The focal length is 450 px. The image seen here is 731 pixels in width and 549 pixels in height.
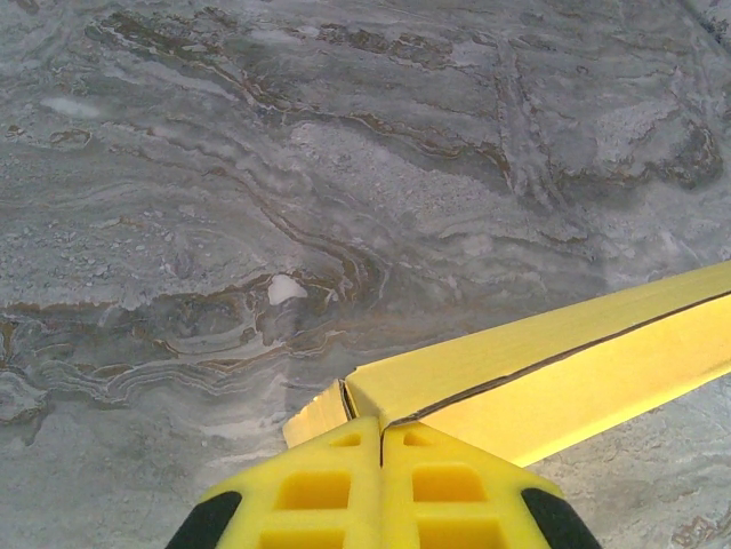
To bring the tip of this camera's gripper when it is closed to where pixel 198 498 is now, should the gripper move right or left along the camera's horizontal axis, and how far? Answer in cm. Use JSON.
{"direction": "left", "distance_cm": 7.9}

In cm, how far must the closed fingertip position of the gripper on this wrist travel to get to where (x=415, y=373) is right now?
2.0

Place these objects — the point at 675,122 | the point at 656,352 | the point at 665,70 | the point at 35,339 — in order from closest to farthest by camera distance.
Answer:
the point at 656,352
the point at 35,339
the point at 675,122
the point at 665,70

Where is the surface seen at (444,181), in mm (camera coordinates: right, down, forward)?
(53, -68, 324)

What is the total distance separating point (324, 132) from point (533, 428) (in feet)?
0.864

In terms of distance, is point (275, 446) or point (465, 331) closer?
point (275, 446)

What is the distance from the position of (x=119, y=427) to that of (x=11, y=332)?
0.071 metres

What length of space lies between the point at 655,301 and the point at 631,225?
0.797ft

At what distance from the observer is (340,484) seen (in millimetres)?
70

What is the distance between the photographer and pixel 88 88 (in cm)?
28.7

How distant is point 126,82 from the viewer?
296 millimetres

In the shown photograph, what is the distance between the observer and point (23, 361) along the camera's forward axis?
20.8cm

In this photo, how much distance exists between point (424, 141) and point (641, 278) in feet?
0.622

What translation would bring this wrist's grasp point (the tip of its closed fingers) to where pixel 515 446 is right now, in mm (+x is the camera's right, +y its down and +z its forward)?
(32, 4, 9)

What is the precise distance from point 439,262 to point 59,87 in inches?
10.50

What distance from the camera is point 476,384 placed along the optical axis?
102 millimetres

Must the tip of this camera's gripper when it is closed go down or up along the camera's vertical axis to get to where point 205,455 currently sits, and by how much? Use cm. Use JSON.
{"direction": "down", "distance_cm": 4.9}

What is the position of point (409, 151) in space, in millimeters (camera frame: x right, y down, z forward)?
(28, -91, 329)

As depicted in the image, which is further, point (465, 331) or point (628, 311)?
point (465, 331)

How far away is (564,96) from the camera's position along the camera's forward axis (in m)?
0.408

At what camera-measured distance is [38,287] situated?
0.224 meters

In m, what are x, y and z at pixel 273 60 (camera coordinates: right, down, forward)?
(-0.074, -0.164, 0.340)

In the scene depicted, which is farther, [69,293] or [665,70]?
[665,70]

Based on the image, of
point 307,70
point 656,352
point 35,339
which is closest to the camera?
point 656,352

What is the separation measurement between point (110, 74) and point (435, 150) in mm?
230

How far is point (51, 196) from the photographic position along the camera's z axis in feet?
0.815

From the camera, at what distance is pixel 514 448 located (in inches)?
4.02
